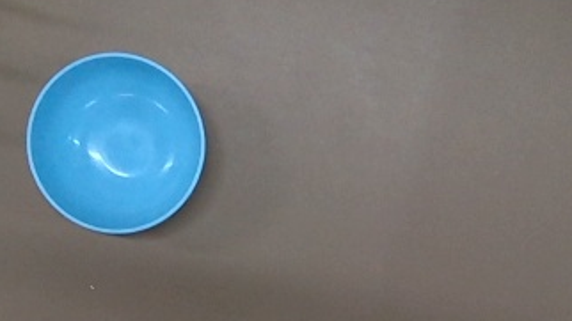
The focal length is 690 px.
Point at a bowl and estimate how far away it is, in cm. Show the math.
Location: (116, 132)
Edges: (116, 54), (116, 233)
Span in the image = 233 - 54 = 179 px
True span: about 13.5 cm
Distance from the camera = focal length * true span / span in the image = 690 * 13.5 / 179 = 52.0 cm
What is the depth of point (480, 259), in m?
0.565
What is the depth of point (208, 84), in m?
0.557
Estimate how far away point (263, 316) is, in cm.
57.7
